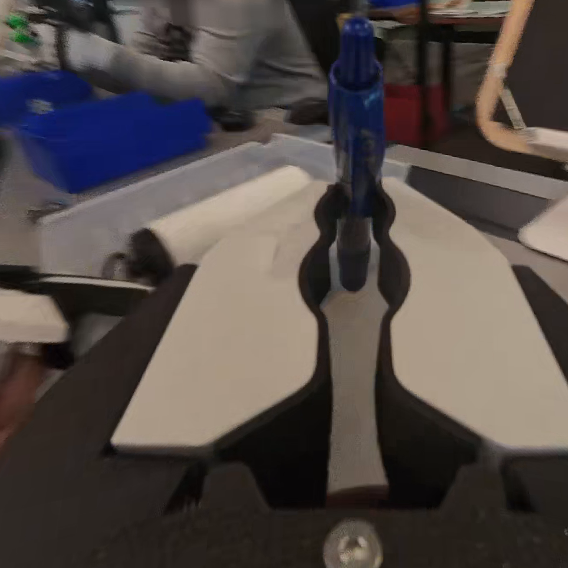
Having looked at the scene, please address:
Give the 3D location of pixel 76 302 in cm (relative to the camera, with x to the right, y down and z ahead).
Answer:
(-10.7, 0.6, 28.0)

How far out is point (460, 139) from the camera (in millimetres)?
2607

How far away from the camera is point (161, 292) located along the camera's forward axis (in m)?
0.093

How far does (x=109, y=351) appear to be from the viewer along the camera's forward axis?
8.3 cm

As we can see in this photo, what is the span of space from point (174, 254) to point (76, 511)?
427mm

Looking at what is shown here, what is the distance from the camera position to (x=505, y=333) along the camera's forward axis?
0.076m

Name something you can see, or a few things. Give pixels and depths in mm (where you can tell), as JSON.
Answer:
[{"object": "blue pen", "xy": [355, 120], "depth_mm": 83}, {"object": "white roll", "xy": [221, 217]}]

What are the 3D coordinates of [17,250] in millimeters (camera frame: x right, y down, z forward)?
(-341, -54, 693)

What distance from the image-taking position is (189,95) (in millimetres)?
1110

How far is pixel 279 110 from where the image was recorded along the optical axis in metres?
1.285

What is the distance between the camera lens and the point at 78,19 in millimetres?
1191

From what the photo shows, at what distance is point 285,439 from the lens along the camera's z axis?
0.241ft
